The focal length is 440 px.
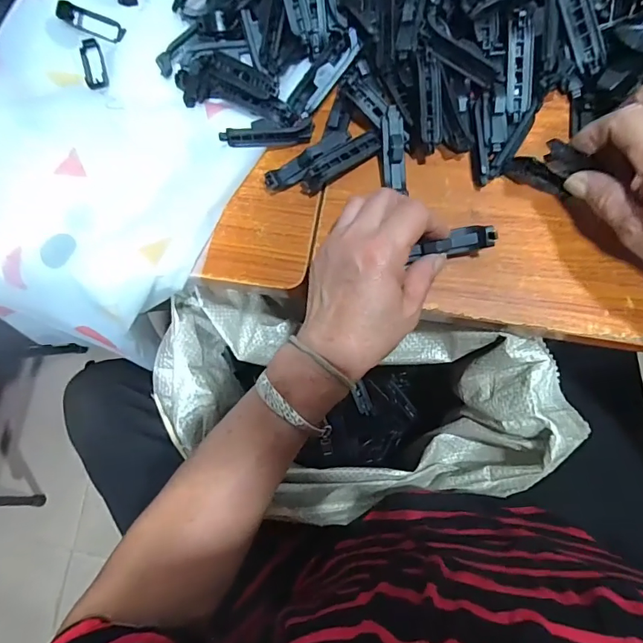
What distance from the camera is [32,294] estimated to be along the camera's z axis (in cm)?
39.4

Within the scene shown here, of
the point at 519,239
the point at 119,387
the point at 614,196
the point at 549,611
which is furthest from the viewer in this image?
the point at 119,387

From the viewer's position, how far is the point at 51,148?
1.240 ft

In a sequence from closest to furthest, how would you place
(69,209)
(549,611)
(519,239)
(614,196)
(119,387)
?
1. (549,611)
2. (614,196)
3. (519,239)
4. (69,209)
5. (119,387)

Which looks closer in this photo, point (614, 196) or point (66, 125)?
point (614, 196)

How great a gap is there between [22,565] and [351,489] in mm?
947

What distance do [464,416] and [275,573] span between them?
22.9 centimetres

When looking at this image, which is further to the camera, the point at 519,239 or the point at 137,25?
the point at 137,25

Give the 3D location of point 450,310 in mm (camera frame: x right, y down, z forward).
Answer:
(100, -8, 337)

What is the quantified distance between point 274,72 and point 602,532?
496 mm

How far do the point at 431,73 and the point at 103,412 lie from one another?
47.0 cm

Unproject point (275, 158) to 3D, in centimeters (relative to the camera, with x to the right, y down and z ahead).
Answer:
(-3.9, -13.8, 37.8)

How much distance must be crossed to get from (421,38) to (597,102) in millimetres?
142

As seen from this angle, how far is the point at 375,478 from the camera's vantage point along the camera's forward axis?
40.7cm

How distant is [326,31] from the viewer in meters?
0.359

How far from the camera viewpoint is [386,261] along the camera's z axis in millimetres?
271

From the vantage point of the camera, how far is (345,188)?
1.197 ft

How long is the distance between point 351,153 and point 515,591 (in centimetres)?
32.2

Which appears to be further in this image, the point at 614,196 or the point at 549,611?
the point at 614,196

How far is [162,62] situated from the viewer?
0.392 metres

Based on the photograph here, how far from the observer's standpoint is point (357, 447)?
1.809 feet

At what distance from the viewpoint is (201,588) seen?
10.66 inches

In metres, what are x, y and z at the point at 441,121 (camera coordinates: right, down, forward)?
(0.093, -0.155, 0.343)
